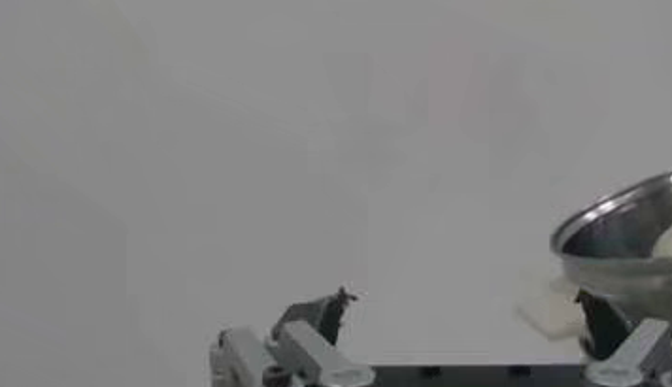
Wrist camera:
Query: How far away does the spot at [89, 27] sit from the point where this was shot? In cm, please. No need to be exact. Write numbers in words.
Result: Sixty-nine centimetres
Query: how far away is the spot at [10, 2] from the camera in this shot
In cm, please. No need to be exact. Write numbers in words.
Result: Sixty-nine centimetres
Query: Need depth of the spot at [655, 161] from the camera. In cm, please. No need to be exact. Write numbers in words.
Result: Sixty-eight centimetres
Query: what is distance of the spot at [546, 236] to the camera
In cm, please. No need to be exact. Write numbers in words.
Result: Sixty-nine centimetres
